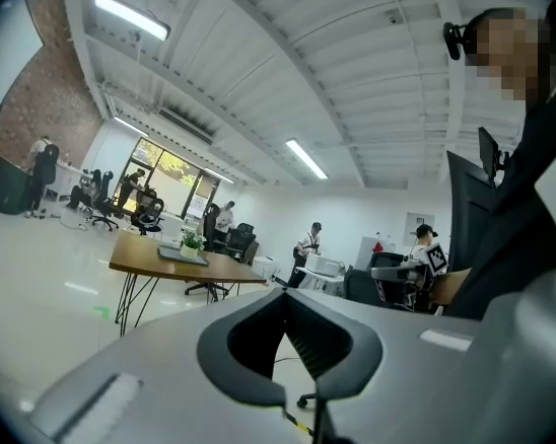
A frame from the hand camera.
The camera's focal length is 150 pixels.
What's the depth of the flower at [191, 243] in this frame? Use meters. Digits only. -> 0.98
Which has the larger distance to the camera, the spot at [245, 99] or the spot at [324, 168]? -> spot at [324, 168]
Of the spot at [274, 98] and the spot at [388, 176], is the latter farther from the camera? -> Yes
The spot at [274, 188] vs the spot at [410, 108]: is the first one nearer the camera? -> No
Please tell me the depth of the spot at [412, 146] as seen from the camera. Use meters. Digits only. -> 1.71
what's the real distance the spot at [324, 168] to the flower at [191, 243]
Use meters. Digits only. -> 3.24
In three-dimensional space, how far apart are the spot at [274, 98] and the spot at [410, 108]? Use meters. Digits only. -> 1.86
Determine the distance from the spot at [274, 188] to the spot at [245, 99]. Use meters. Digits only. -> 3.22
